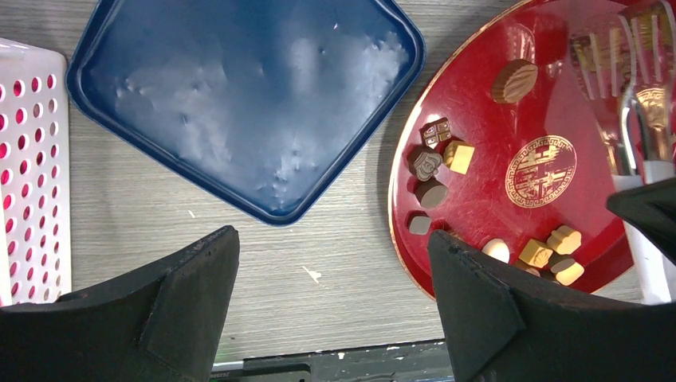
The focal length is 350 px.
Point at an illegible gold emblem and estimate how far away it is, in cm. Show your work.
Pixel: (540, 170)
Endpoints: (512, 200), (570, 142)
Span in pixels = √((570 - 512)² + (200 - 142)²) = 82 px
Physical span ≈ 7.1 cm
Depth = focal length · physical span / span in pixels = 350 · 7.1 / 82 = 30.3 cm
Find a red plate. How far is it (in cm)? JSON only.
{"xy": [510, 130], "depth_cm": 29.3}
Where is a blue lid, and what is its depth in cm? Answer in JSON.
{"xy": [249, 87], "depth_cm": 24.9}
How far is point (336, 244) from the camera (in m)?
0.32
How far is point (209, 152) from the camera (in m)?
0.26
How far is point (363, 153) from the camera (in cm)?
28.5
